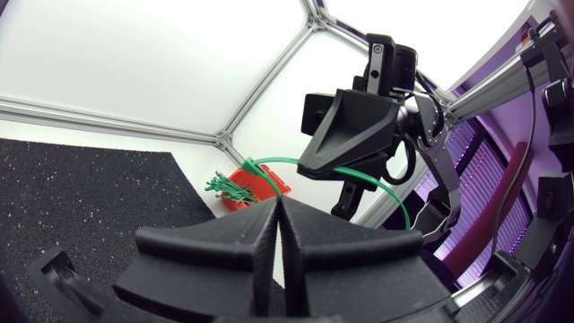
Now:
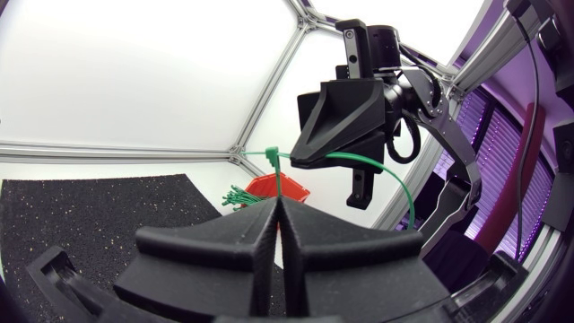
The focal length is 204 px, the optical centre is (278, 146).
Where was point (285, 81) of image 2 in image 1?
[284, 75]
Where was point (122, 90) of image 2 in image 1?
[122, 58]
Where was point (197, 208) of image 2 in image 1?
[179, 189]
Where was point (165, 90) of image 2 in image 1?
[164, 65]
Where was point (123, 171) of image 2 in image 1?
[109, 142]
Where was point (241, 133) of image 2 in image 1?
[231, 120]
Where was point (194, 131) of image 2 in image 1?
[185, 110]
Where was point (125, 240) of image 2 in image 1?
[104, 215]
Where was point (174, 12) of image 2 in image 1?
out of view
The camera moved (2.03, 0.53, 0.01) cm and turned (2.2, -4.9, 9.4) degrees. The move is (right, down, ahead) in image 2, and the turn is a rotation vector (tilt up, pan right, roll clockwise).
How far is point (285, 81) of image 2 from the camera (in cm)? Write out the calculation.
Match in image 1: (284, 75)
Lens distortion: small
Without the rotation = (284, 75) rotated by (-2.2, 4.9, -9.4) degrees = (290, 82)
Shift in x = 290 − 285 = 5 px, too small to triangulate
Depth ≈ 88.6 cm
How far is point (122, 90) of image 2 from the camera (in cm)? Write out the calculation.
Match in image 1: (122, 58)
Lens distortion: too large to triangulate
Depth ≈ 41.7 cm
